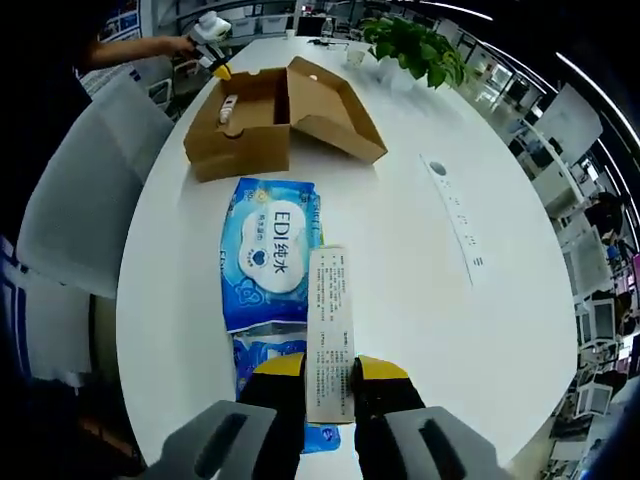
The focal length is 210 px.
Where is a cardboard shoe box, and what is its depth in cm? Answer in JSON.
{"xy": [303, 97], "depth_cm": 29.5}
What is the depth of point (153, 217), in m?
0.250
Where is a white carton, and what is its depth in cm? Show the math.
Location: (330, 322)
Endpoints: (307, 335), (352, 335)
Apparent size = 352 - 307 = 45 px
True size ~ 2.5 cm
Depth = focal length * true size / apparent size = 210 * 2.5 / 45 = 11.7 cm
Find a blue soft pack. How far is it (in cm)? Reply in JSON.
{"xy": [272, 230], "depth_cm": 23.2}
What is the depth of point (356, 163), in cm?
34.3
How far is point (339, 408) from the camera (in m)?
0.084
